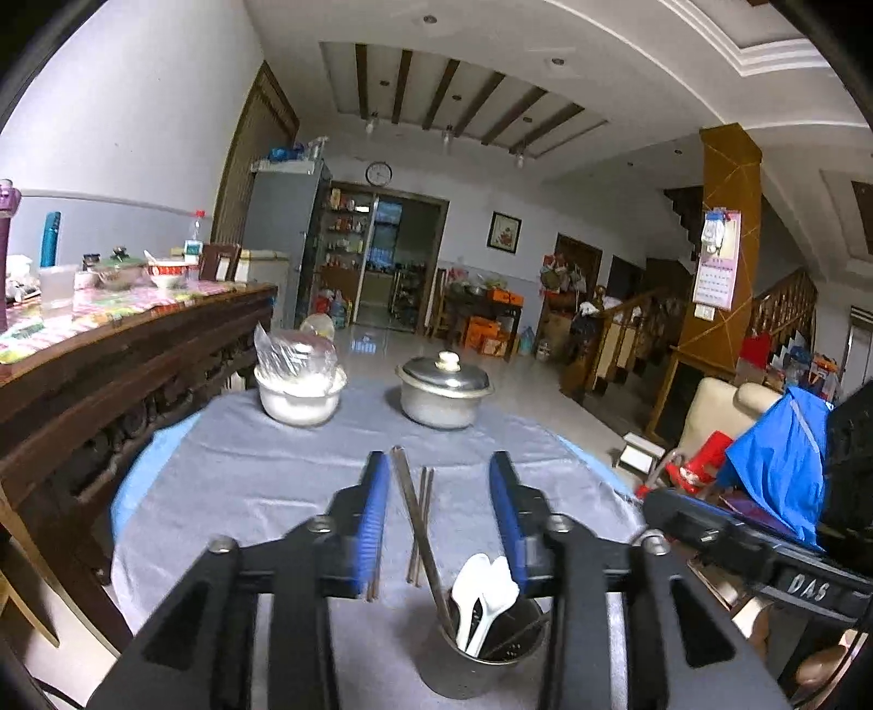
[request] If I drew a straight line from the metal pot at <441, 392> to the grey cloth at <246, 477>, how long would it be? Measure in millimeters. Digits only.
[reply] 388
[request] Compared to 400 mm, is the metal pot at <441, 392> wider?
[reply] nope
[request] Need the farther of the grey cloth at <246, 477> and the metal pot at <441, 392> from the camera.
[reply] metal pot
